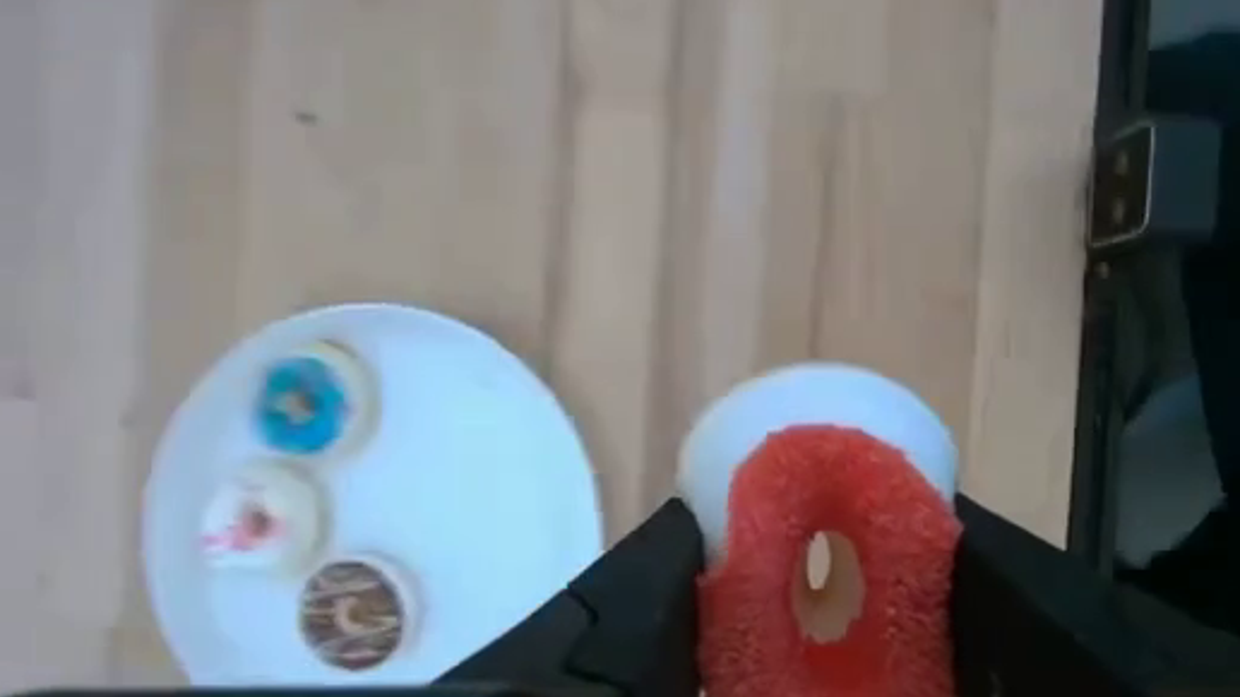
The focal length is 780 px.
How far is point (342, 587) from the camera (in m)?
0.334
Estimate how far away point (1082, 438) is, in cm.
32.6
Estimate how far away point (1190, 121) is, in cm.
26.8
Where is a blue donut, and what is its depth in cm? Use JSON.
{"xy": [306, 404], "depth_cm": 33.6}
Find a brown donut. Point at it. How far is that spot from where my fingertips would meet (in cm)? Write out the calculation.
Where the fingertips would meet: at (806, 511), depth ≈ 11.0 cm
Brown donut: at (354, 614), depth ≈ 33.5 cm
Ahead = object depth − fingertip depth = 33.5 − 11.0 = 22.5 cm
Right of the fingertips ≈ -17.5 cm
Down from the fingertips ≈ 8.4 cm
Straight-line distance = √(ahead² + right² + down²) = √(22.5² + (-17.5)² + 8.4²) = 29.7 cm
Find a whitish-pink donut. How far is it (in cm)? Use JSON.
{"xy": [260, 517], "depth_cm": 33.6}
